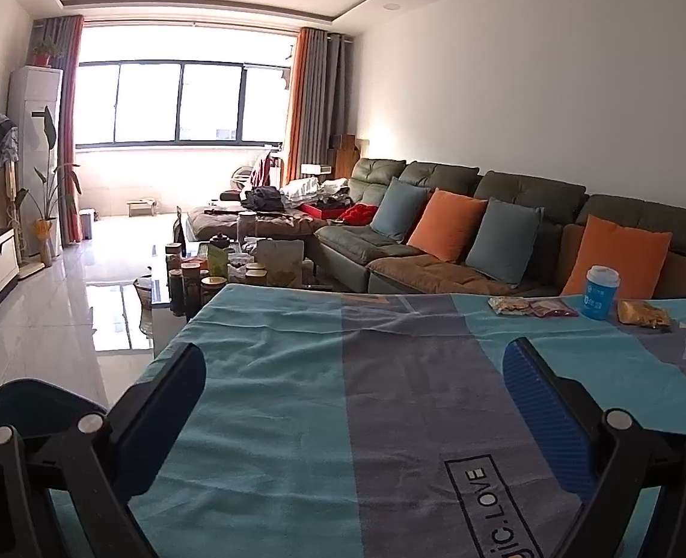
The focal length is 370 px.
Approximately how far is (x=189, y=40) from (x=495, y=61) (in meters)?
3.684

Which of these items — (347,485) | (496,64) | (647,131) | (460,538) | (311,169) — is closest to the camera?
(460,538)

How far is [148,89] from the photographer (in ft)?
13.272

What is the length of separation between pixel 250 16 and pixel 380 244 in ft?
9.428

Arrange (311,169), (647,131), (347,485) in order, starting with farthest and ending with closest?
(311,169)
(647,131)
(347,485)

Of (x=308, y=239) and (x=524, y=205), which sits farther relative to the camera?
(x=308, y=239)

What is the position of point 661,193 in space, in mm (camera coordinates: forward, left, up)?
(1248, -1529, 358)

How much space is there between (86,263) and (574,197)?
142.31 inches

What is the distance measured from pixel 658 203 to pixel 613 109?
57.5cm

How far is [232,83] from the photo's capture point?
4.536m

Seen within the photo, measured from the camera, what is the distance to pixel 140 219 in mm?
4370

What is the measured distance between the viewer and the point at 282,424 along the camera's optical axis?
28.4cm

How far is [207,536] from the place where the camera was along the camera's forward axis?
0.170 meters

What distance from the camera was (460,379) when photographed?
14.20 inches

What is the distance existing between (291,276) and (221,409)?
1023 mm

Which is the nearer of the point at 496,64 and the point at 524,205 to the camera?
the point at 524,205

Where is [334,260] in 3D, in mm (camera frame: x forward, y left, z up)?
(2389, 54, 120)

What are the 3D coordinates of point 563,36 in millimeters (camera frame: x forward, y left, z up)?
(1557, -1327, 1409)

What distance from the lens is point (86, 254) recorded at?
2.909 meters

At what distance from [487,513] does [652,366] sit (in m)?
0.342

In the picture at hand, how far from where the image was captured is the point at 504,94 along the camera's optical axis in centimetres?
207.0

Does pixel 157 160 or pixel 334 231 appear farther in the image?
pixel 157 160

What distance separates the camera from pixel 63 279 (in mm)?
2297
